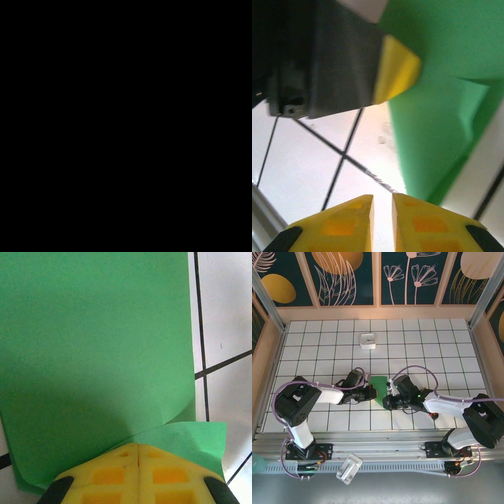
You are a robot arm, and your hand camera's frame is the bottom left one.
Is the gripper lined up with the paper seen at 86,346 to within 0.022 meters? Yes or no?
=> no
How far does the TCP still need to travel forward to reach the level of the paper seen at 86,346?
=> 0.2 inches
